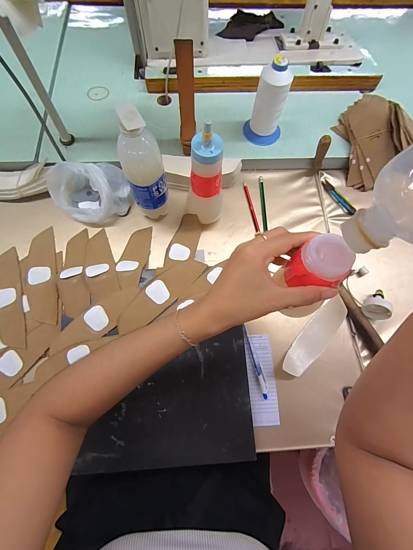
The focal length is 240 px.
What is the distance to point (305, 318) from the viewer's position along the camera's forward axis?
44.2 cm

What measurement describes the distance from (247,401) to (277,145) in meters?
0.511

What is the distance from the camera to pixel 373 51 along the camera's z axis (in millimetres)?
587

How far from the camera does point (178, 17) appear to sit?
1.574ft

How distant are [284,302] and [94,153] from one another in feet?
1.650

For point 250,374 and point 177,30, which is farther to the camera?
point 177,30

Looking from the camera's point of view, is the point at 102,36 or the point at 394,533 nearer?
the point at 394,533

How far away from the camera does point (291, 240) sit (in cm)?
23.4

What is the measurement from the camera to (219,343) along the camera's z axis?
405 millimetres

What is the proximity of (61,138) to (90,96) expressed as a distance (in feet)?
0.464

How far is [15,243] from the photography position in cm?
46.9

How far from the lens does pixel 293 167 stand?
53.5 centimetres

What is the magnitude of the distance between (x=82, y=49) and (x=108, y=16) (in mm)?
163

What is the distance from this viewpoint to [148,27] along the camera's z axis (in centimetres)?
52.1

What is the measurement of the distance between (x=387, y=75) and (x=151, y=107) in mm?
559

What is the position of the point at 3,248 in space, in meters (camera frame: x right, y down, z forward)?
(-0.386, -0.051, 0.464)

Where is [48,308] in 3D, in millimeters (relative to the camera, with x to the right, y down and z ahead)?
(-277, 59, 427)

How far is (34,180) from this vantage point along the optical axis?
480 mm

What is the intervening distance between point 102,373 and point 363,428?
282mm

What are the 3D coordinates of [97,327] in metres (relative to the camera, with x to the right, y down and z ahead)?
(-0.180, 0.086, 0.402)

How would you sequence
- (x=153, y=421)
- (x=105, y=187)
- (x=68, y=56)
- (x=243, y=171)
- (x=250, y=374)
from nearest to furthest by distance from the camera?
(x=153, y=421)
(x=250, y=374)
(x=105, y=187)
(x=243, y=171)
(x=68, y=56)

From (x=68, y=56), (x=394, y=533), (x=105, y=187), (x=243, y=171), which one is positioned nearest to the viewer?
(x=394, y=533)

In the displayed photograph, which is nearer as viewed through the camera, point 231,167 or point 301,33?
point 231,167
